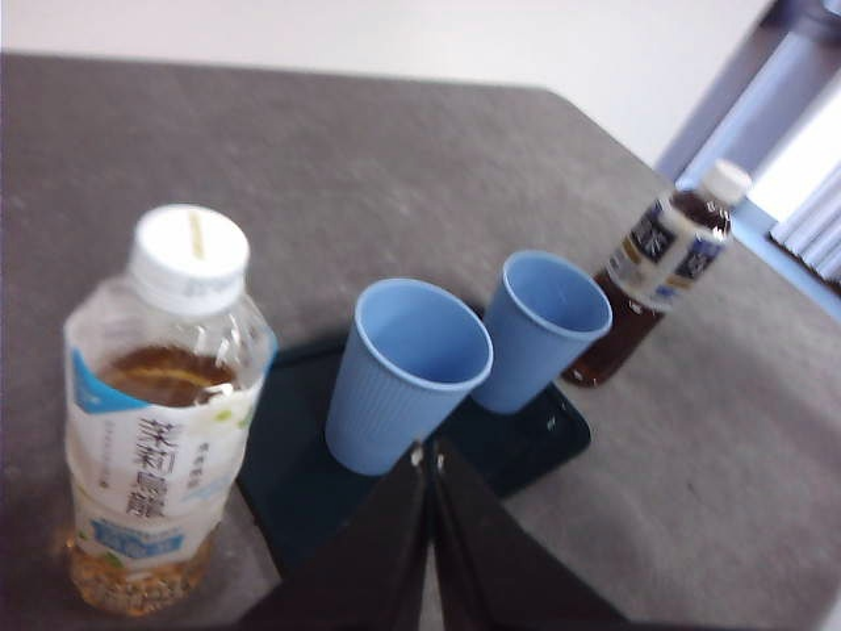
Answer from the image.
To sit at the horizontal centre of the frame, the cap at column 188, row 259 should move right.
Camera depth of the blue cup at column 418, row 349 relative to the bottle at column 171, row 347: farther.
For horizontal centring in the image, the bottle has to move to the right.
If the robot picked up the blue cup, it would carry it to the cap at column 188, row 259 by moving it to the left in the frame.
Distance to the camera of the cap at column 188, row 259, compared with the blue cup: closer.
